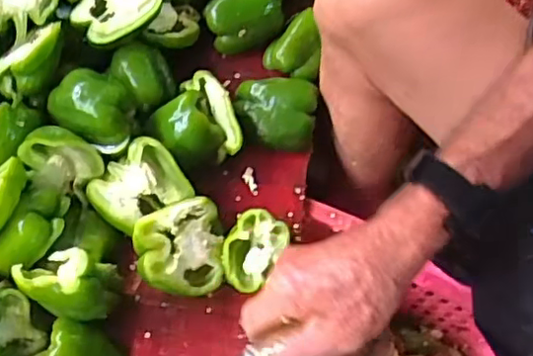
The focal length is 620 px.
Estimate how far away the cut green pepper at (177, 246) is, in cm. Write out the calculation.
Opposite edges: (194, 196), (193, 296)
Physical size ~ 8.8 cm
Apparent size = sqrt((194 - 193)**2 + (296 - 196)**2) = 100 px
Distance = focal length * physical size / apparent size = 620 * 8.8 / 100 = 54.6 cm
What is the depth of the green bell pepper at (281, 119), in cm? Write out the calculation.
Opposite edges: (233, 103), (318, 103)
Physical size ~ 8.3 cm
Apparent size = 318 - 233 = 85 px
Distance = focal length * physical size / apparent size = 620 * 8.3 / 85 = 60.5 cm
